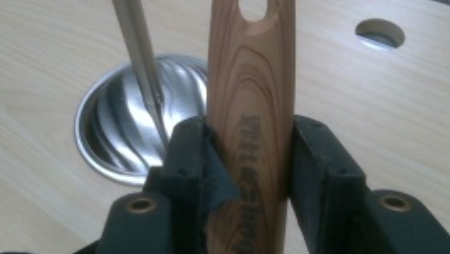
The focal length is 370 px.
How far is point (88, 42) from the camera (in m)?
0.39
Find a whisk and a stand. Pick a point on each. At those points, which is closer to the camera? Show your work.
Whisk: pixel (251, 88), depth ~ 9.0 cm
Stand: pixel (131, 46), depth ~ 27.2 cm
Depths: 9.0 < 27.2
Closer to the camera: whisk
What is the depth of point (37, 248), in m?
0.26
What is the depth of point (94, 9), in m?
0.43
